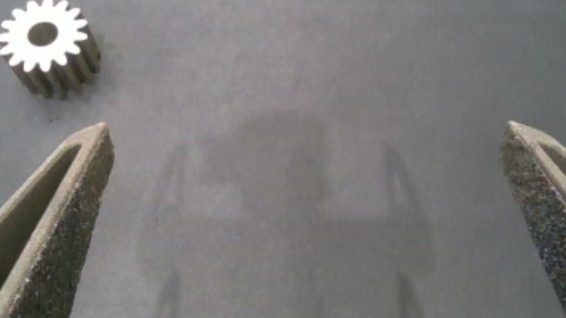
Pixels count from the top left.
What's the distance to the point at (321,307) from the camera position? I need it in mm. Reply in plain English. Depth: 221 mm.
What's the distance to the point at (43,21) from the camera position? I need it in mm. Reply in plain English. Depth: 239 mm.
What's the distance to the point at (180,261) from the camera position? I need it in mm. Reply in plain English. Depth: 224 mm.
What's the distance to the point at (320,272) from the camera position? I need it in mm. Reply in plain English. Depth: 226 mm.
What's the distance to the point at (360,118) from the camera position? I need it in mm. Reply in plain English. Depth: 258 mm.
What's the distance to the point at (75,310) from the camera position? I need it in mm. Reply in plain English. Depth: 211 mm.
